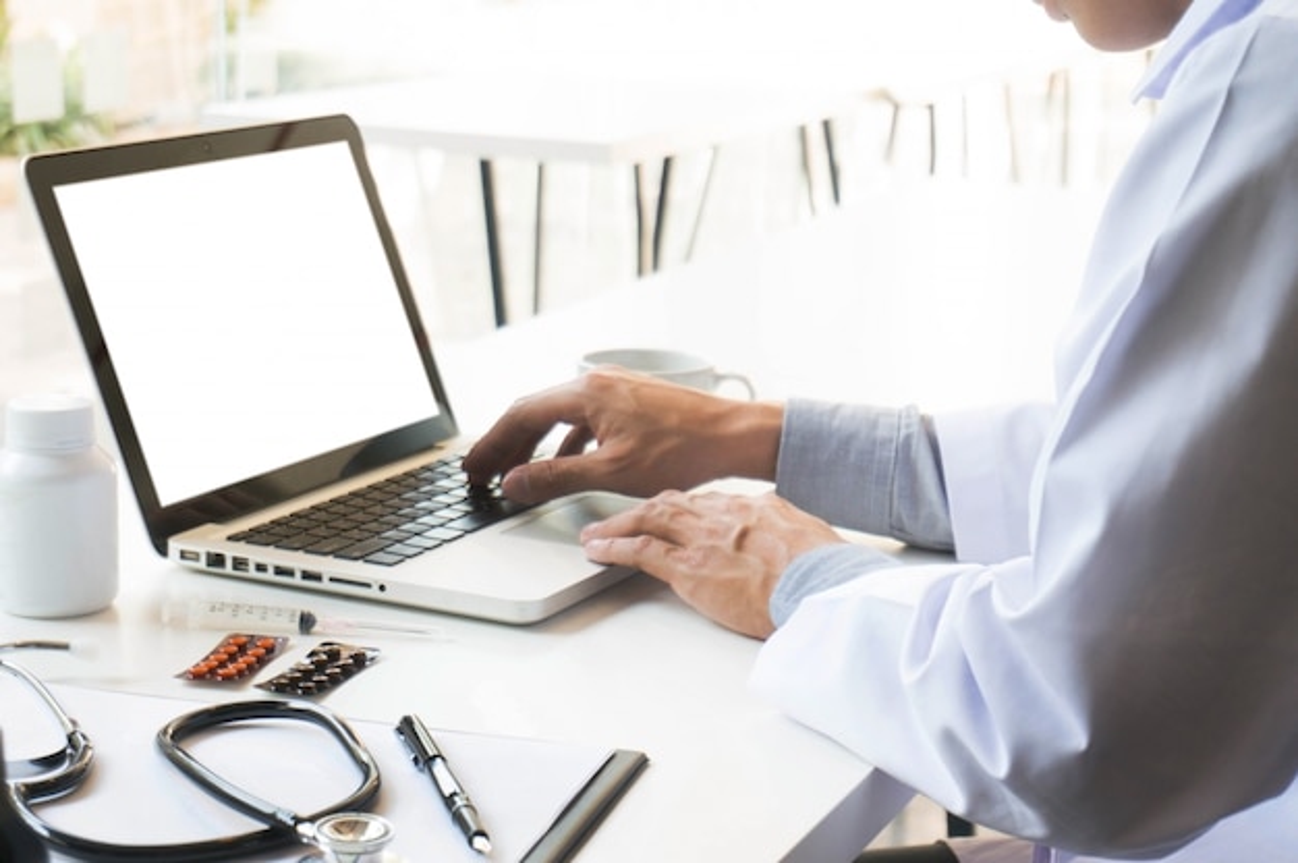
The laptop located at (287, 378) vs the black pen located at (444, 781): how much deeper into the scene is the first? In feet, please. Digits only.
1.2

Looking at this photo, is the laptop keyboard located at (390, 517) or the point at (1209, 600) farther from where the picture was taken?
laptop keyboard located at (390, 517)

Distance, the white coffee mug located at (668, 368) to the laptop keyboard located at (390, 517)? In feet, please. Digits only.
0.9

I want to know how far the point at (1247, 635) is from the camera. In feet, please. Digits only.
3.9

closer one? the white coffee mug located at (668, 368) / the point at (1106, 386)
point at (1106, 386)

